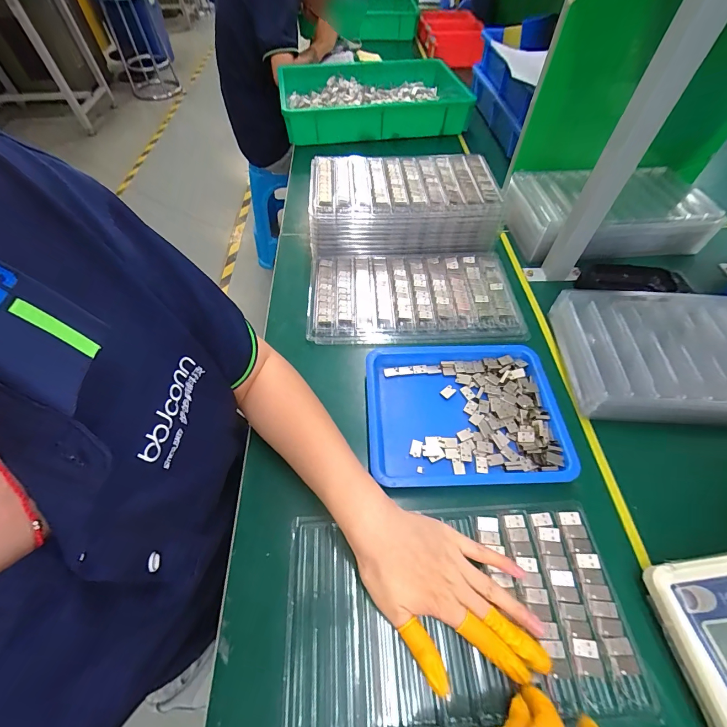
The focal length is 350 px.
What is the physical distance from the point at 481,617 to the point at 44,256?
38.3 cm

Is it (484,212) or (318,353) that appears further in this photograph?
(484,212)

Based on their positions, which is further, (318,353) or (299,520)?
(318,353)

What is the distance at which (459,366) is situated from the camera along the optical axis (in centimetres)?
44.9

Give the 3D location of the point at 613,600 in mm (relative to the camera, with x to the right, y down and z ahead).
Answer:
(221, 210, 312)

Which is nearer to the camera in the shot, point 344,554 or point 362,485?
point 362,485

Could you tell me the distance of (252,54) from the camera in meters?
1.071

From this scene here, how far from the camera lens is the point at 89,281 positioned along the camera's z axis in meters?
0.187

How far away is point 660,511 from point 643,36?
701 millimetres

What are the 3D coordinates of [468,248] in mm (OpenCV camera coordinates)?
(168, -184, 564)

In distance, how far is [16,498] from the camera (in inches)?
5.99

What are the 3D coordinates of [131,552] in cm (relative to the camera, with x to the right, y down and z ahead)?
(-13.3, 10.9, 20.2)

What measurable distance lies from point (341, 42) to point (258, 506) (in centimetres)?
158.1

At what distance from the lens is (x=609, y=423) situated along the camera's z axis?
0.436 meters

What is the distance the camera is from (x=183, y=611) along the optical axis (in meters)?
0.254

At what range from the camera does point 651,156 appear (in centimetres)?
62.2

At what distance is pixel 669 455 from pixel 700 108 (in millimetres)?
530

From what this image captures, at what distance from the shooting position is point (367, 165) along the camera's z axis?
23.20 inches

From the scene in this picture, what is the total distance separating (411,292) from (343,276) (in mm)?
106

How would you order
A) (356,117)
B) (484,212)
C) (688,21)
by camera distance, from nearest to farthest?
(688,21)
(484,212)
(356,117)

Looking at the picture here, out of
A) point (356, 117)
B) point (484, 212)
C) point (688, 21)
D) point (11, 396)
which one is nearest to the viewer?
point (11, 396)

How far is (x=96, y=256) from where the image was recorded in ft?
0.623

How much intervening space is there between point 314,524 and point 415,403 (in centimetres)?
17.6
